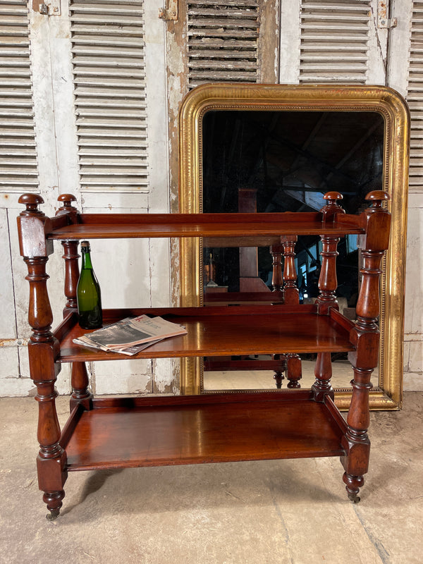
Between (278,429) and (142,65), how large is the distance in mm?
2085

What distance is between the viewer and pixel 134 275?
2.65m

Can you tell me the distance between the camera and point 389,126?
2.50m

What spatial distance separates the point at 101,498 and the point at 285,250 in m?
1.53

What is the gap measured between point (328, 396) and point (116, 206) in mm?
1602

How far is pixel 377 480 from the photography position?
1910 mm

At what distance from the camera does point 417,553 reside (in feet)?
4.95

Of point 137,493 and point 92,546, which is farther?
point 137,493

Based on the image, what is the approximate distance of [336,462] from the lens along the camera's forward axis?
2.06 metres

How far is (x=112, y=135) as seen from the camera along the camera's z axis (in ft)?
8.25

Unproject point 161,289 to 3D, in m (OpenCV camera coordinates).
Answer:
(-0.31, 0.05, 2.67)

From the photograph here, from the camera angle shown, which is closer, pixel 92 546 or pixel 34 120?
pixel 92 546

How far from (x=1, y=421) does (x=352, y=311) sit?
2099 millimetres

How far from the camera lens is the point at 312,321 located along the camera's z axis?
2.03 meters

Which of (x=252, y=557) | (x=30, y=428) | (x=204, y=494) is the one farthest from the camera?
(x=30, y=428)

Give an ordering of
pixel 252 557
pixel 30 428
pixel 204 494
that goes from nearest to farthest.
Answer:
pixel 252 557
pixel 204 494
pixel 30 428

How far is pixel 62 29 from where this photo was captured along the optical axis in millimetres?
2404

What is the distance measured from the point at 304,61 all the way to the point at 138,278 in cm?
161

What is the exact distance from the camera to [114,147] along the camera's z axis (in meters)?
2.56

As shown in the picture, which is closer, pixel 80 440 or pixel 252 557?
pixel 252 557

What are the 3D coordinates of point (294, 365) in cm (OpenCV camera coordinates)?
(47, 48, 246)

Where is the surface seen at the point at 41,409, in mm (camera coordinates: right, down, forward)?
(-643, 485, 1633)

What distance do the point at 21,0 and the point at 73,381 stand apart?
2.08 metres
